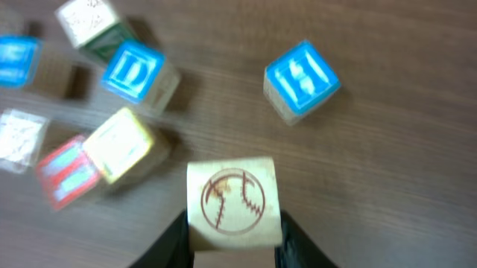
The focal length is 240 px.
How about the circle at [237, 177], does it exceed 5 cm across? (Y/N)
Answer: N.
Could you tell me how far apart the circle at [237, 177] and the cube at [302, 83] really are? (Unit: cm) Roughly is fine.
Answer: 7 cm.
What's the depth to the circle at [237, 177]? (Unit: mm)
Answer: 85 mm.
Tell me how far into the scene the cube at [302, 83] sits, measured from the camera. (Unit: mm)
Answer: 131 mm.
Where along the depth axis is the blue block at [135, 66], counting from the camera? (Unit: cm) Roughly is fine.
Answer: 14 cm.
